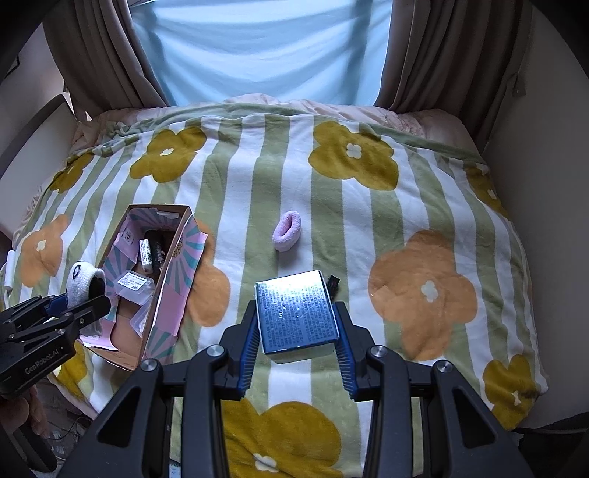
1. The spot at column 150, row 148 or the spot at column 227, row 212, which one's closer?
The spot at column 227, row 212.
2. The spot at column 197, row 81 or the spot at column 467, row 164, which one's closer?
The spot at column 467, row 164.
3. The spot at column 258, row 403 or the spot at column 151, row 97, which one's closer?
The spot at column 258, row 403.
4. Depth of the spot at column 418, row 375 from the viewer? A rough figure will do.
6 centimetres.
